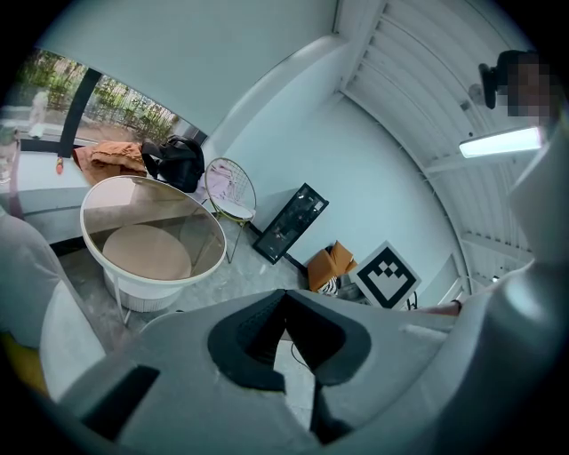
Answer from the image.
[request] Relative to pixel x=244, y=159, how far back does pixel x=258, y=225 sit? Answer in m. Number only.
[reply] 0.80
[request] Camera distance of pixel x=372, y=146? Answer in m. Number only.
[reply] 1.77
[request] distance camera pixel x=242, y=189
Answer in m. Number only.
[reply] 1.21
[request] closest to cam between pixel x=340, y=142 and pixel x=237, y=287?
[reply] pixel x=237, y=287
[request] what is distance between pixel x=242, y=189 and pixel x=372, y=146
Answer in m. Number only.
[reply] 2.12
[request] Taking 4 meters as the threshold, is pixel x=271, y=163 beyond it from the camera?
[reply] No
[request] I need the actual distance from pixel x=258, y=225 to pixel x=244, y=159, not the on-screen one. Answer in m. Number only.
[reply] 1.06
